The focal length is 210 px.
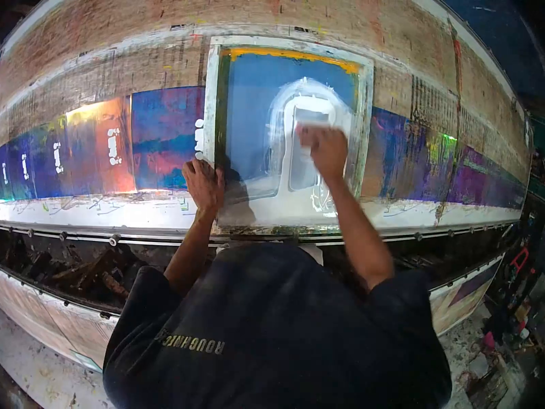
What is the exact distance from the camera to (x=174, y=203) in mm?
579

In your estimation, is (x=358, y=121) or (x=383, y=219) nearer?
(x=358, y=121)

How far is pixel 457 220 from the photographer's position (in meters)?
0.766

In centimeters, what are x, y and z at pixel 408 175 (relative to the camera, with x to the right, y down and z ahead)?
(50.9, -11.2, 65.8)

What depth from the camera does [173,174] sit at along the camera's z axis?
0.553m

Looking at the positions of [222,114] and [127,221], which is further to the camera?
[127,221]

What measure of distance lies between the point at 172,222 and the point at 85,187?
1.164 ft

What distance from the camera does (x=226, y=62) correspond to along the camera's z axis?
45.1 centimetres

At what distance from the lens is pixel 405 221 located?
2.401 ft

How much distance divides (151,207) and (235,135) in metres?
0.337

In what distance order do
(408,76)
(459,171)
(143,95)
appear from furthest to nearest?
(459,171)
(408,76)
(143,95)

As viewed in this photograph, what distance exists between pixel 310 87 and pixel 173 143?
1.355 ft

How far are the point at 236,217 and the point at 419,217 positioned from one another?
75.2 cm

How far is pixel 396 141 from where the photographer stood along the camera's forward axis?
2.029ft

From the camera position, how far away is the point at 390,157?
0.642 m

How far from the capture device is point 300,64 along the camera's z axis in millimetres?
480

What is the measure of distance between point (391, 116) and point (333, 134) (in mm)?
314

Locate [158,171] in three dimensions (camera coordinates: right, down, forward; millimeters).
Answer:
(-328, -97, 539)

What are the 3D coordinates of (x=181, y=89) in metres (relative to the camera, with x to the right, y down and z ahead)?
(-0.240, -0.313, 0.465)

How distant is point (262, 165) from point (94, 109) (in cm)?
57.3

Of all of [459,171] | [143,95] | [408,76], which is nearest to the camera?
[143,95]

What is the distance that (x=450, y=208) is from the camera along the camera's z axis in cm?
75.2

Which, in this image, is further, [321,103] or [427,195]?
[427,195]
